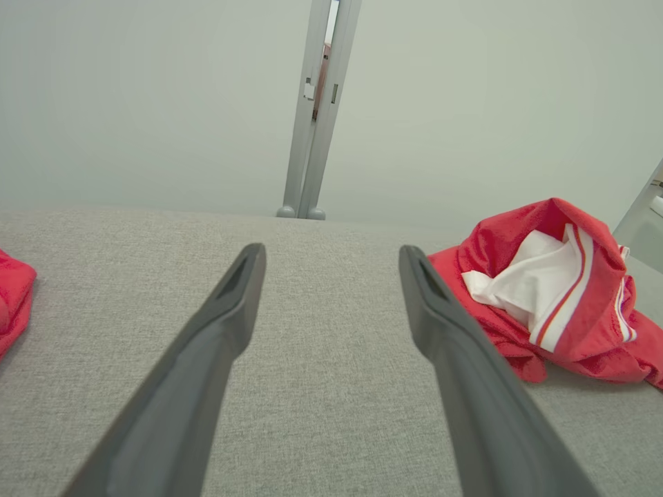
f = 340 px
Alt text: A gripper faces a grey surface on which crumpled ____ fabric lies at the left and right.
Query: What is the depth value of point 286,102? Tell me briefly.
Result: Close to 61.6 centimeters.
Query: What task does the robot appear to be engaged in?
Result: Possibly handling or folding clothing
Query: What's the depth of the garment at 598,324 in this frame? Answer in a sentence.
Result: It's 24.0 centimeters away.
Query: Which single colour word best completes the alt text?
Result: Red
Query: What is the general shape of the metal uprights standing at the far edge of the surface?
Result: Long, straight and narrow
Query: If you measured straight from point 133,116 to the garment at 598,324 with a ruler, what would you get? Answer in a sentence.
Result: That's roughly 68.7 centimeters.
